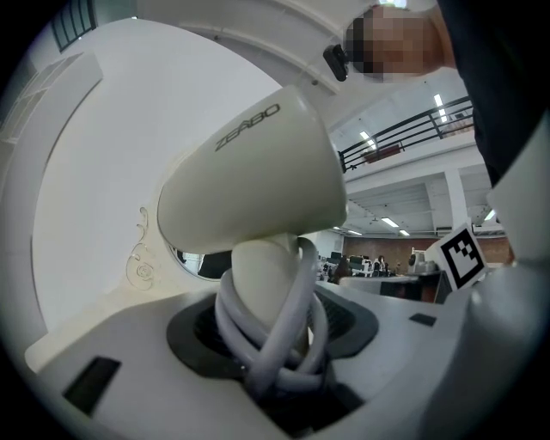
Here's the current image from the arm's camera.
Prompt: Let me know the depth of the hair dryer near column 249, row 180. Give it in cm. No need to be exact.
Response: 7 cm from the camera.

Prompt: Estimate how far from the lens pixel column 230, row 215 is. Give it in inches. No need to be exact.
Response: About 3 in.

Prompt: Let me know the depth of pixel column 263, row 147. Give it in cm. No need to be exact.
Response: 6 cm or so.

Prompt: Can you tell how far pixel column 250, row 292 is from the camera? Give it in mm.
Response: Depth: 76 mm.

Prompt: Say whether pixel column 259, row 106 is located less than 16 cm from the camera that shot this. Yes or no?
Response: Yes

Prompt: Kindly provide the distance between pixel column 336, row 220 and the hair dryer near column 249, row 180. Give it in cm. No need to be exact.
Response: Roughly 6 cm in a straight line.

